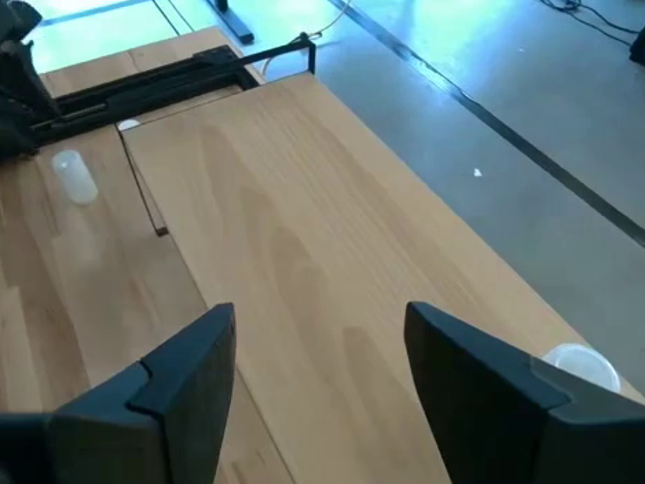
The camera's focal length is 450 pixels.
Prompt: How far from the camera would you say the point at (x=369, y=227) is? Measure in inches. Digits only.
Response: 13.1

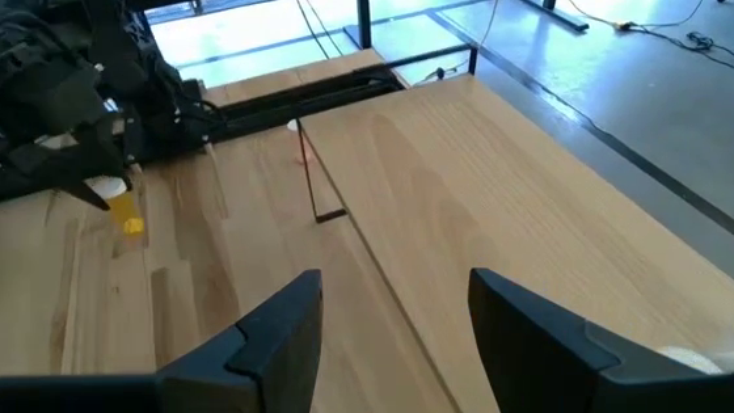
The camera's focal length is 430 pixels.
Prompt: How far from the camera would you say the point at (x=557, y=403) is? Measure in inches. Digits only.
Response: 2.6

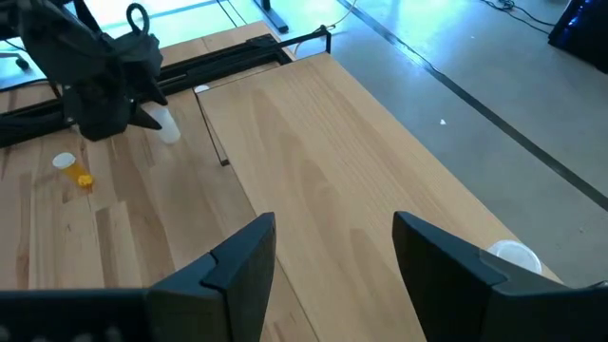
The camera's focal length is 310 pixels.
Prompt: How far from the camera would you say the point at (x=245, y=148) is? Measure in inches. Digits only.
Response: 13.4

